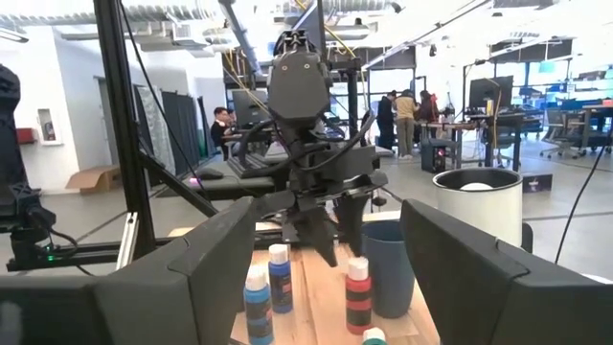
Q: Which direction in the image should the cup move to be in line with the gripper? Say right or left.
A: left
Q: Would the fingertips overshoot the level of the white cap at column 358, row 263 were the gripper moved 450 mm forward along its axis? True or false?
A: true
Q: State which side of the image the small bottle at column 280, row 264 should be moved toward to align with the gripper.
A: right
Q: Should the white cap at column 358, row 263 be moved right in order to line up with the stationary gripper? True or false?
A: false
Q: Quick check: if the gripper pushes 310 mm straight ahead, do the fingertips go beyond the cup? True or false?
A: true
